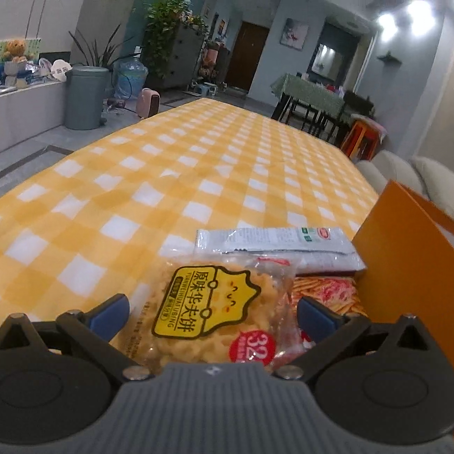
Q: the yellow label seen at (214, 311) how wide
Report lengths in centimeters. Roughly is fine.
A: 5 centimeters
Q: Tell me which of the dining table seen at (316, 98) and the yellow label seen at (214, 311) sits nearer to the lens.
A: the yellow label
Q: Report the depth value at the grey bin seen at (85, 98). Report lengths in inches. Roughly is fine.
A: 50 inches
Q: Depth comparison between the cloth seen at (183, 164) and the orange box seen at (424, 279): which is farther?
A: the cloth
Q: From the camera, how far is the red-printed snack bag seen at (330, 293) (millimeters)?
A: 163 millimeters
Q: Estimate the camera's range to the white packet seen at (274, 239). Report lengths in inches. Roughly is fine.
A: 8 inches
